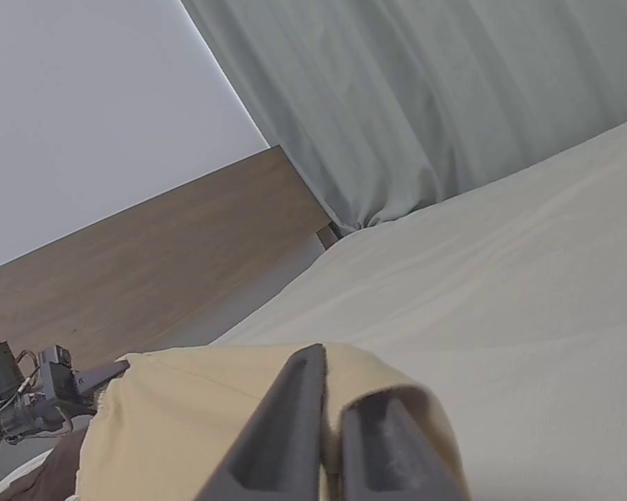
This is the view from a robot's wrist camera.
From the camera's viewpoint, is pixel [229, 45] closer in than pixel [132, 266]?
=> no
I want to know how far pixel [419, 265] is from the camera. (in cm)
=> 72.8 cm, roughly.
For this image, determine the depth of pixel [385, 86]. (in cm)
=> About 101.4 cm.
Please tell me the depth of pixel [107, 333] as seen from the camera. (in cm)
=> That's 97.6 cm.
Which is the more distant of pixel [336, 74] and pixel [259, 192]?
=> That would be pixel [259, 192].
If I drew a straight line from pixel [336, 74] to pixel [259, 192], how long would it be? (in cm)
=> 52.7 cm
